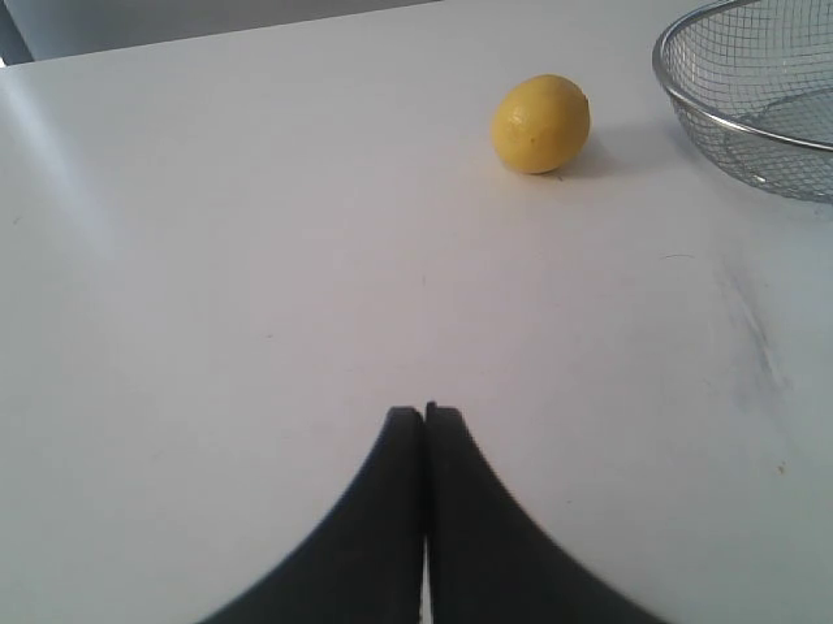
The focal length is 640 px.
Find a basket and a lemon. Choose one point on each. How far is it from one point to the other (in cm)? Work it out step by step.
Basket: pixel (677, 91), depth ≈ 36.4 cm
Lemon: pixel (540, 124), depth ≈ 37.3 cm
Offset across the image ≈ 7.6 cm
Depth offset = 37.3 - 36.4 = 0.9 cm
Distance = √(offset across the image² + depth offset²) = √(7.6² + 0.9²) = 7.7 cm
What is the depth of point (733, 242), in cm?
34.5
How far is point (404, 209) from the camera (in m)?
0.397
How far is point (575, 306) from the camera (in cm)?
32.0
